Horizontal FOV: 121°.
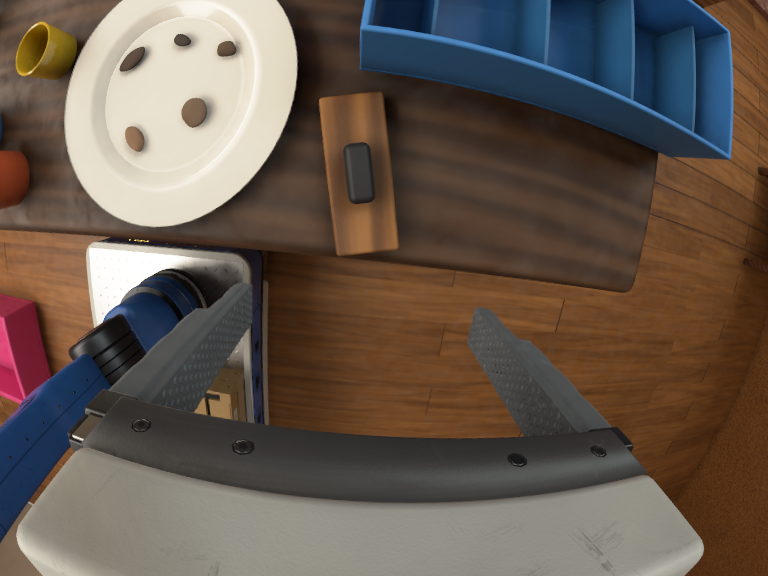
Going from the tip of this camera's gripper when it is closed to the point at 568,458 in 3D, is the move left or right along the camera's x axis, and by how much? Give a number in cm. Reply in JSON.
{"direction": "right", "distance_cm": 5.5}

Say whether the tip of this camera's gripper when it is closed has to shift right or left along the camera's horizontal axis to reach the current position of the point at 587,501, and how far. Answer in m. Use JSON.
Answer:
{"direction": "right", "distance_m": 0.053}

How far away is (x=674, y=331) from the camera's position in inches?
52.34

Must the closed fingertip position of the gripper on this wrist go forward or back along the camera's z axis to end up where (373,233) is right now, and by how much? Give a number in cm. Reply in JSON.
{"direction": "forward", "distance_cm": 10.4}

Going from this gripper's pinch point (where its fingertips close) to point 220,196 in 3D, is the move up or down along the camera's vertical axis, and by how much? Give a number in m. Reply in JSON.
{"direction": "up", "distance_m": 0.095}

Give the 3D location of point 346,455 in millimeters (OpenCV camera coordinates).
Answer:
(-8, 34, 68)

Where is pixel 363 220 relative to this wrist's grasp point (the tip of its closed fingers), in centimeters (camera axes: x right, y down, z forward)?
(-0.6, -7.4, 10.0)

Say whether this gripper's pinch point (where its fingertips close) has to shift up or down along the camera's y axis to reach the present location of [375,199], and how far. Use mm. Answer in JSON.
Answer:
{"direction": "up", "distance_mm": 91}

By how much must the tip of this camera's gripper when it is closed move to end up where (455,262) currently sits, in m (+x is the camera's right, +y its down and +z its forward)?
(0.080, -0.040, 0.132)

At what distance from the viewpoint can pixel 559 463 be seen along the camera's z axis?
70 millimetres

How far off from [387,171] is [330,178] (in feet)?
0.159

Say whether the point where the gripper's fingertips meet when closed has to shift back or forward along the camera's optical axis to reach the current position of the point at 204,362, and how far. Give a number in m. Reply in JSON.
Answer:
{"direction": "back", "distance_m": 0.079}

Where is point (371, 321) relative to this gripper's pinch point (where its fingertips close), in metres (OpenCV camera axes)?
(-0.030, 0.095, 0.995)

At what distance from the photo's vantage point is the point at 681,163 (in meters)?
1.095

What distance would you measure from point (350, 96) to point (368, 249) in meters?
0.134

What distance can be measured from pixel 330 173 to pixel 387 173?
0.048 m

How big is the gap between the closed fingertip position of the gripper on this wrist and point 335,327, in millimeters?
1011

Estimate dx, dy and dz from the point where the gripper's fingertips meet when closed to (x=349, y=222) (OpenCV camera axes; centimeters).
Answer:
(-1.8, -7.2, 10.0)

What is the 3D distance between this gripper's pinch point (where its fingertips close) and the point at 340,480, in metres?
0.148

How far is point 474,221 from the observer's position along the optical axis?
32.8cm
